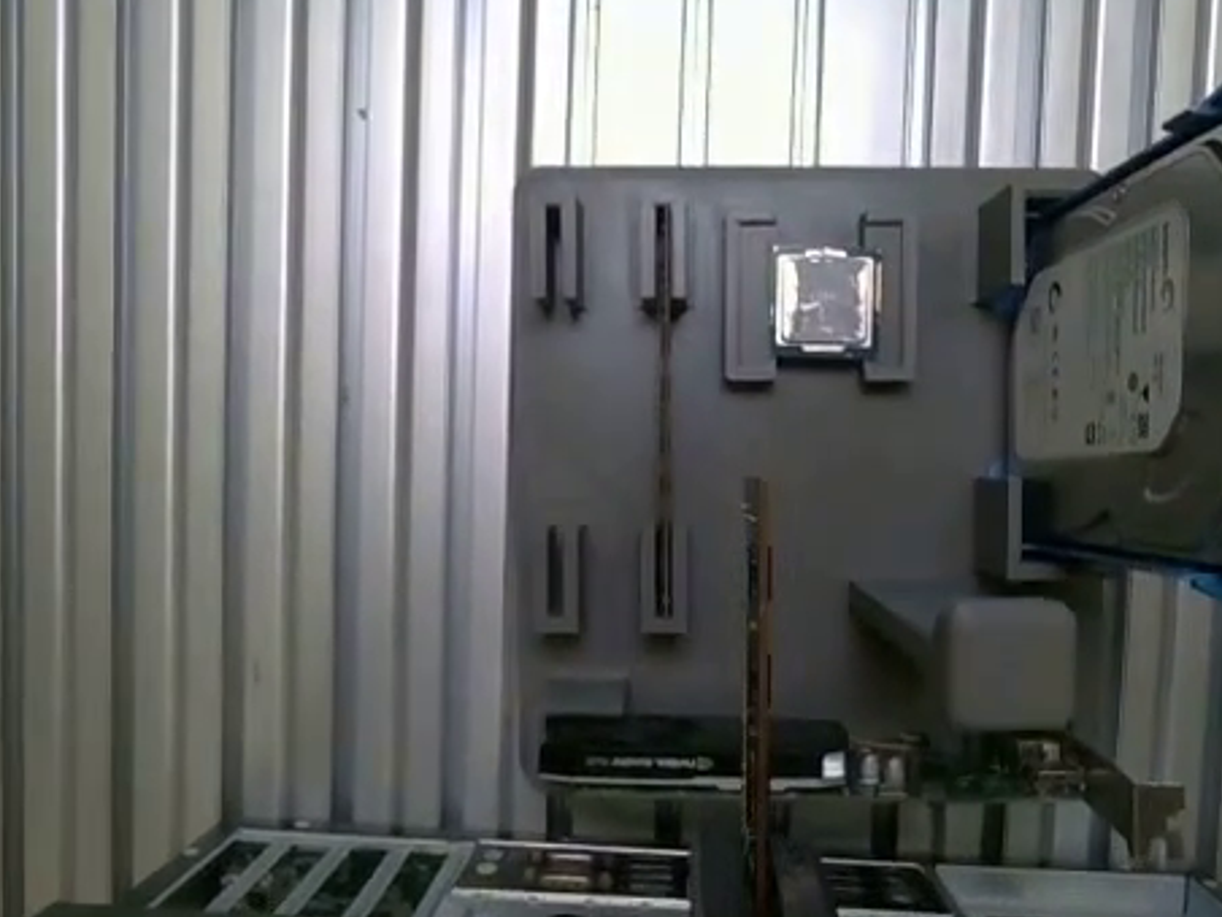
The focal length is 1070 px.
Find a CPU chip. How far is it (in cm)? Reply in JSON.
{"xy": [825, 304], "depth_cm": 35.3}
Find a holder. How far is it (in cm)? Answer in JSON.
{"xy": [623, 458], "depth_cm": 36.7}
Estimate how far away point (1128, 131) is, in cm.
37.1
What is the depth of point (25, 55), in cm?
36.3
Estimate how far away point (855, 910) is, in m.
0.33
